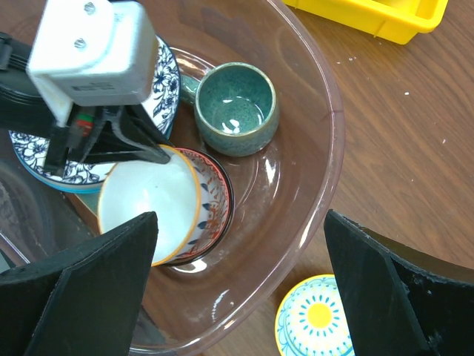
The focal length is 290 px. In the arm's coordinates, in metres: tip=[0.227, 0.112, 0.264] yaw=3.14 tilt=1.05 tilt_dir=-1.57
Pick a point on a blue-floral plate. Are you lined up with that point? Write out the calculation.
Blue-floral plate: at (83, 178)
Where the gripper would land if it went straight down: (245, 227)
Gap right in the picture ~ -0.179 m
Gap up in the picture ~ 0.052 m
Picture right, in the arm's axes = (cos(yaw), sin(yaw)) = (cos(3.14), sin(3.14)) = (-1.000, 0.002)
Picture up, in the arm's axes = (-sin(yaw), cos(yaw)) = (-0.002, -1.000)
Move = gap right * picture right + gap up * picture up = -0.179 * (-1.000, 0.002) + 0.052 * (-0.002, -1.000) = (0.179, -0.052) m
Goal = tip + move = (0.227, 0.112) + (0.179, -0.052) = (0.406, 0.060) m
Length of the move = sqrt(0.179**2 + (-0.052)**2) = 0.186 m
Lined up (within 0.02 m)? 0.186 >= 0.02, so no
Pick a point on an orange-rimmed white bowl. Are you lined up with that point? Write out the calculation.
Orange-rimmed white bowl: at (170, 189)
Where the gripper would land if it went straight down: (245, 227)
Gap right in the picture ~ -0.073 m
Gap up in the picture ~ 0.035 m
Picture right, in the arm's axes = (cos(yaw), sin(yaw)) = (cos(3.14), sin(3.14)) = (-1.000, 0.002)
Picture up, in the arm's axes = (-sin(yaw), cos(yaw)) = (-0.002, -1.000)
Move = gap right * picture right + gap up * picture up = -0.073 * (-1.000, 0.002) + 0.035 * (-0.002, -1.000) = (0.073, -0.035) m
Goal = tip + move = (0.227, 0.112) + (0.073, -0.035) = (0.300, 0.077) m
Length of the move = sqrt(0.073**2 + (-0.035)**2) = 0.081 m
Lined up (within 0.02 m)? 0.081 >= 0.02, so no
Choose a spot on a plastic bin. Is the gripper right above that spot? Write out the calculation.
Plastic bin: at (392, 20)
Where the gripper would land if it went straight down: (245, 227)
Gap right in the picture ~ 0.196 m
Gap up in the picture ~ 0.265 m
Picture right, in the arm's axes = (cos(yaw), sin(yaw)) = (cos(3.14), sin(3.14)) = (-1.000, 0.002)
Picture up, in the arm's axes = (-sin(yaw), cos(yaw)) = (-0.002, -1.000)
Move = gap right * picture right + gap up * picture up = 0.196 * (-1.000, 0.002) + 0.265 * (-0.002, -1.000) = (-0.197, -0.265) m
Goal = tip + move = (0.227, 0.112) + (-0.197, -0.265) = (0.030, -0.153) m
Length of the move = sqrt((-0.197)**2 + (-0.265)**2) = 0.330 m
Lined up (within 0.02 m)? 0.330 >= 0.02, so no
